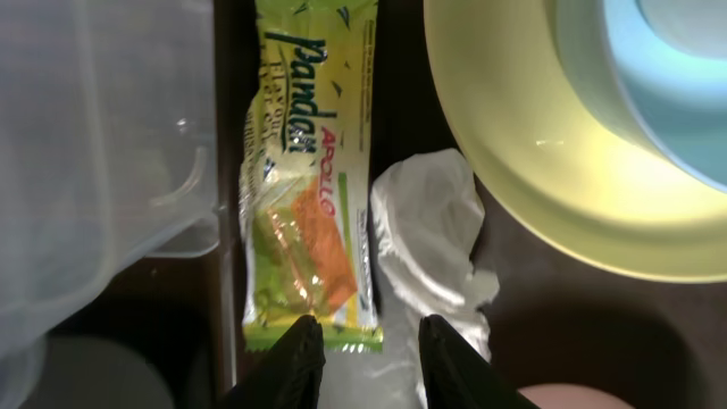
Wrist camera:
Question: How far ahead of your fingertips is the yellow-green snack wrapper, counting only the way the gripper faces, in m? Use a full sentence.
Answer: Along the tool axis, the yellow-green snack wrapper sits beyond the tool tip by 0.057 metres.

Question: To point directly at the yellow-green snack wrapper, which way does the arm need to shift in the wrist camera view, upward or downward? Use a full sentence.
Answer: In image space, the end effector points at the yellow-green snack wrapper after moving up.

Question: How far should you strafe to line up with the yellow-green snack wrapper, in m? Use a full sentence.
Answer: Taken left-right from the claw, the yellow-green snack wrapper is located 0.022 metres left.

